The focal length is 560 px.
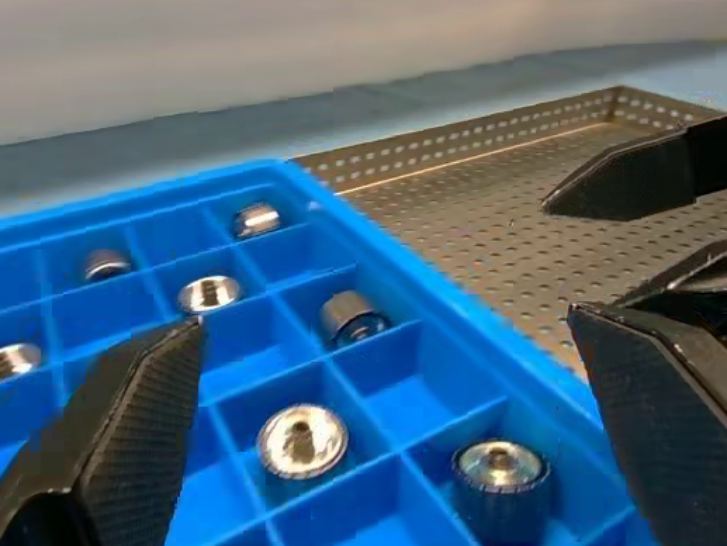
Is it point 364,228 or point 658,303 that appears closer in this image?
point 658,303

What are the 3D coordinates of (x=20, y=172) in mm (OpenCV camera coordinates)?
(-315, -92, 486)

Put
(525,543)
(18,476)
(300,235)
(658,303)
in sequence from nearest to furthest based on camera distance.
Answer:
(18,476) < (658,303) < (525,543) < (300,235)

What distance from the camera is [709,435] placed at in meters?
0.07

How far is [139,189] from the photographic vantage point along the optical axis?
33.8 cm

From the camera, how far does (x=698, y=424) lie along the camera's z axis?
7.1cm

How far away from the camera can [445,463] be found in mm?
218

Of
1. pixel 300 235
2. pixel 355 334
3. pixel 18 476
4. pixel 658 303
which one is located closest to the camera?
pixel 18 476

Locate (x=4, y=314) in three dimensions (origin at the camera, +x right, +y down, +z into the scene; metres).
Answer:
(-0.171, 0.020, 0.254)

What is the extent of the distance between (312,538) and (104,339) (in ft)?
0.51

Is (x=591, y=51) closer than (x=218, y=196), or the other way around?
(x=218, y=196)

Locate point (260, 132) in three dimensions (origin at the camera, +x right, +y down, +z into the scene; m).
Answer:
(-0.107, -0.146, 0.569)

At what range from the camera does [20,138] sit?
52.9cm

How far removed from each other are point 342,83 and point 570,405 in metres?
0.58

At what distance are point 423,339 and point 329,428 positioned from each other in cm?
6.7

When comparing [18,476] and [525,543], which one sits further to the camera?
[525,543]

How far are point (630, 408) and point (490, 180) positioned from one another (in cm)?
41.0

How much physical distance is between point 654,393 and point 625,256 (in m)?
0.33

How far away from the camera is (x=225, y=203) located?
353 millimetres

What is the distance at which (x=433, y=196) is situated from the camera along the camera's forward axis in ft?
1.49

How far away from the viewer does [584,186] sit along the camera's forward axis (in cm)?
20.3

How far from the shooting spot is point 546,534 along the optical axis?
0.21 metres

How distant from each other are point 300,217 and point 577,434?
0.21 meters
